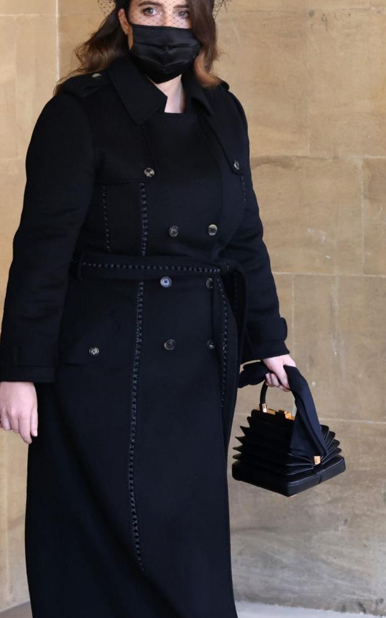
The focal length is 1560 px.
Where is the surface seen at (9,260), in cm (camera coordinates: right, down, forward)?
(-54, -15, 463)

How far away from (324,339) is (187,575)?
160 centimetres

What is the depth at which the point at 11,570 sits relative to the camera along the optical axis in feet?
15.4

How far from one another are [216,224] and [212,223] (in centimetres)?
1

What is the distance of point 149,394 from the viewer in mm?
3116

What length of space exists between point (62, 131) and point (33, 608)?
3.31ft

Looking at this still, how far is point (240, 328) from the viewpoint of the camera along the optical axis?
3.31 meters

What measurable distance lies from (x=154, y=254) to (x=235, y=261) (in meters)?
0.25

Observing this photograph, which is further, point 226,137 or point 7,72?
point 7,72

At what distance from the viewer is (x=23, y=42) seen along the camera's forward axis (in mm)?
4682

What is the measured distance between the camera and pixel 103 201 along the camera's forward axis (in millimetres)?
3078

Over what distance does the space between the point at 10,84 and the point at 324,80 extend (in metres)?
0.92

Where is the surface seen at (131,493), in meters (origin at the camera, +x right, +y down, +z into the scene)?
(-0.12, 0.37, 3.10)

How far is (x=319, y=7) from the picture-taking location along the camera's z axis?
178 inches

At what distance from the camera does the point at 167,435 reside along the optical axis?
3.12 metres

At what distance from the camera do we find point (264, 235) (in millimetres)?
4611

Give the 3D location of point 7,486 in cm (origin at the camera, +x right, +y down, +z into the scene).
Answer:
(-56, 53, 467)

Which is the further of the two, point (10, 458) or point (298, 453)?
point (10, 458)

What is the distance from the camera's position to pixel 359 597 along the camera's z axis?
460 cm

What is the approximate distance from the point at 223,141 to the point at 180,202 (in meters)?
0.20
